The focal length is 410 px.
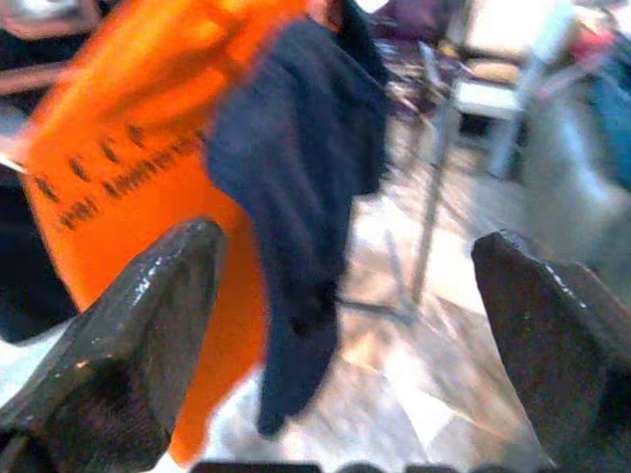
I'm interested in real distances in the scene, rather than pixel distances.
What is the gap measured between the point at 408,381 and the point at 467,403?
0.13m

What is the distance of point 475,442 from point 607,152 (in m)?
0.71

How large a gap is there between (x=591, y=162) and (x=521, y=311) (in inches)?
41.47

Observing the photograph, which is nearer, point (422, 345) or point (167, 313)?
point (167, 313)

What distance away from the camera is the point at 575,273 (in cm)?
7.3

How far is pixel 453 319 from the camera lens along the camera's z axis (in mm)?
1051

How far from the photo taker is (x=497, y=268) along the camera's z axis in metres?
0.09

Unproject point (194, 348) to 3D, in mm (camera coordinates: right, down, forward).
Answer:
(-26, 24, 86)

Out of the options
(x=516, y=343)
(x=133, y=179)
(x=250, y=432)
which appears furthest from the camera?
(x=250, y=432)

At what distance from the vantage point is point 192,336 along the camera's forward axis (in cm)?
8.3

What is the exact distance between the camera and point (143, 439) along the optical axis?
6.6 centimetres

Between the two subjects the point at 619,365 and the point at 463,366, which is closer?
the point at 619,365

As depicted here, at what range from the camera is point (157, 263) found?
0.07 meters

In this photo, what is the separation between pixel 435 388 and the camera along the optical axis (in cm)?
90.1

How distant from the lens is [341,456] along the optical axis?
31.10 inches

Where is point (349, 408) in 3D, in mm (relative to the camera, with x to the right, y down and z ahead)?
(73, 369, 863)

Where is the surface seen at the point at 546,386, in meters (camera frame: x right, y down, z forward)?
(0.042, 0.027, 0.073)

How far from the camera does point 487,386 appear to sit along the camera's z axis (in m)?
0.91

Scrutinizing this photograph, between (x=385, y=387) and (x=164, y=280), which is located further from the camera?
(x=385, y=387)

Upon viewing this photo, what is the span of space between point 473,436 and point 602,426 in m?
0.90

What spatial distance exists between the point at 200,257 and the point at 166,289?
16 millimetres

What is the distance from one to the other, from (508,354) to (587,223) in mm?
921

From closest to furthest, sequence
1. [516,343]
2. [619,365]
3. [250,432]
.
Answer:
[619,365] < [516,343] < [250,432]
